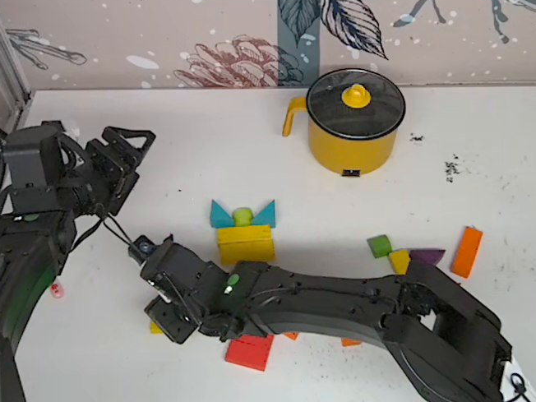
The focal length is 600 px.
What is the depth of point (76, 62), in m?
1.23
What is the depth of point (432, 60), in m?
1.22
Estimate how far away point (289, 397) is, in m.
0.86
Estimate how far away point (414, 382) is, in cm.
55.6
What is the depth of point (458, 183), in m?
1.08
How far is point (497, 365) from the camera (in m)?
0.59
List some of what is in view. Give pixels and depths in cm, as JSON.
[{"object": "yellow pot with lid", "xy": [356, 114], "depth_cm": 110.1}]
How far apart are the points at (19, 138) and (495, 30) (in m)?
0.90
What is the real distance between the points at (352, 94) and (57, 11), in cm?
57.1
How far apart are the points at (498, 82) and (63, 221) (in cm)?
95.4
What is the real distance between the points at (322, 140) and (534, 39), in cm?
51.3
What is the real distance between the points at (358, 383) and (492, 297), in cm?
26.9
